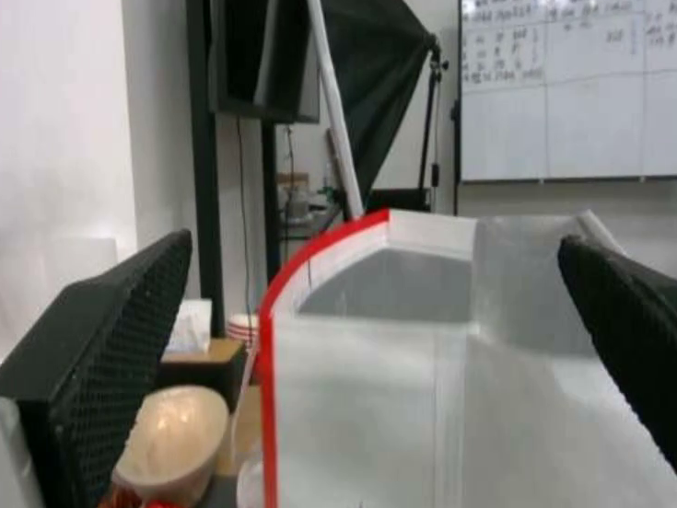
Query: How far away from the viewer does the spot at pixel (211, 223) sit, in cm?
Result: Approximately 95.3 cm
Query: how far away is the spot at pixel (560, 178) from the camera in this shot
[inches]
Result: Approximately 94.5 in
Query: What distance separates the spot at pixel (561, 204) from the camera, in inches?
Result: Approximately 107.9 in
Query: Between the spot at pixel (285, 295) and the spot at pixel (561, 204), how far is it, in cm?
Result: Approximately 282.9 cm
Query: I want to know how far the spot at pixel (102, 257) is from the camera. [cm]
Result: Approximately 79.1 cm
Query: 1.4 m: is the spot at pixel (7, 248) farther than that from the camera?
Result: Nope
